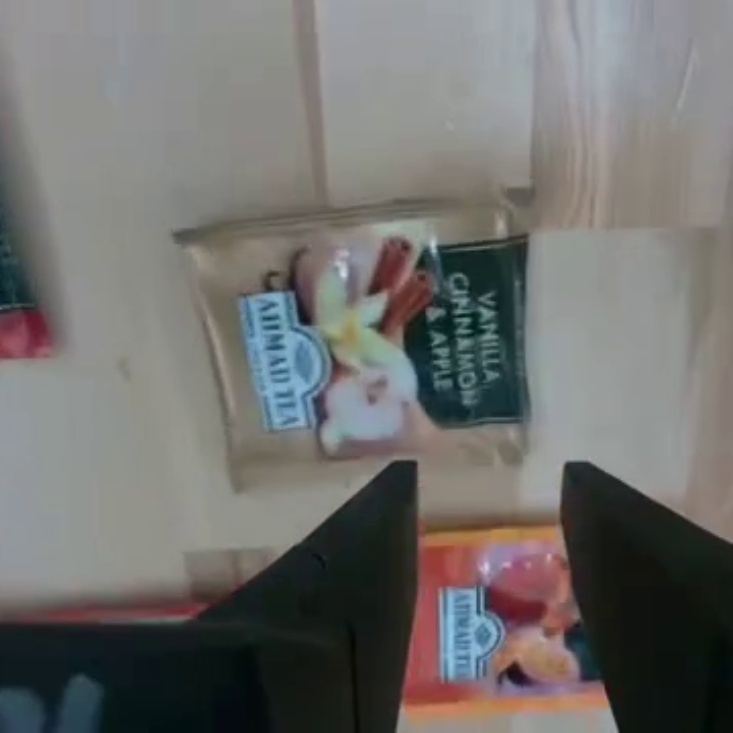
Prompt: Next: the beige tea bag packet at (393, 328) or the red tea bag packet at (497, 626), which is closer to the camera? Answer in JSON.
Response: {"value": "beige tea bag packet"}

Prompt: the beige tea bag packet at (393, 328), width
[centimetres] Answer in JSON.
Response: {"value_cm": 7.1}

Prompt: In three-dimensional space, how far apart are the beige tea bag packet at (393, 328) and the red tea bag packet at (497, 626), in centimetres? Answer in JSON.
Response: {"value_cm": 9.0}

